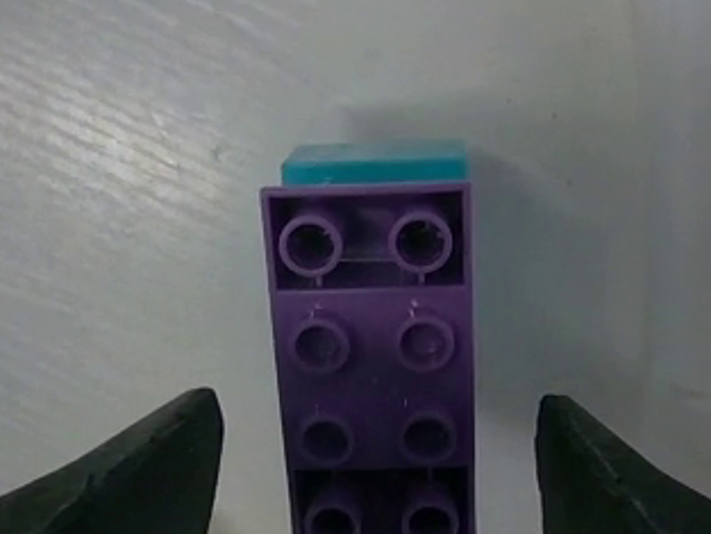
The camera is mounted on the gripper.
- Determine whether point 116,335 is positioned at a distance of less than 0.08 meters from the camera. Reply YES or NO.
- NO
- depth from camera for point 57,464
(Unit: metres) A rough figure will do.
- The camera sees point 57,464 at a depth of 0.21 meters.
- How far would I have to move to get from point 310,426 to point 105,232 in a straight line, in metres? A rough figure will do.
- The 3D distance between point 310,426 and point 105,232 comes to 0.08 meters.
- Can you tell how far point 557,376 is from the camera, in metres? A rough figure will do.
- Looking through the camera, point 557,376 is about 0.19 meters away.
